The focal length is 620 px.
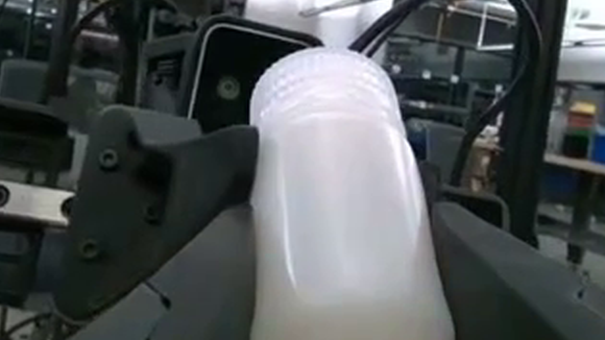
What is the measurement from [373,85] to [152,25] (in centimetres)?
28.6

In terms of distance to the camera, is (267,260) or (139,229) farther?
(139,229)

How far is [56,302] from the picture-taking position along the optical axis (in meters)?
0.154

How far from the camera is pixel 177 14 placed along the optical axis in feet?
1.234

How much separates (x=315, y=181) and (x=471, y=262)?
28 mm

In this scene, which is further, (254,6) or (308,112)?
(254,6)

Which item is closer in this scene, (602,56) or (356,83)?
(356,83)

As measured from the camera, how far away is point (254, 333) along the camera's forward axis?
0.093 metres

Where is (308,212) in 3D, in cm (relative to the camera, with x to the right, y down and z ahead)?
(0.1, 0.6, 9.8)

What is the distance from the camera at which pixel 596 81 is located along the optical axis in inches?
211.23

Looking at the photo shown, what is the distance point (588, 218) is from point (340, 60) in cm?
439.7

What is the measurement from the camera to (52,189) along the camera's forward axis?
0.179 metres

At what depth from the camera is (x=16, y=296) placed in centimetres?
17.0

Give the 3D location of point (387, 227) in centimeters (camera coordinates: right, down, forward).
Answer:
(1.3, 0.9, 9.7)

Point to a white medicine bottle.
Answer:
(342, 237)

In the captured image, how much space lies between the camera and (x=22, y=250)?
0.175 metres

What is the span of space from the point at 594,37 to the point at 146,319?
5926 millimetres

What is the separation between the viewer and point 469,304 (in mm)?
88
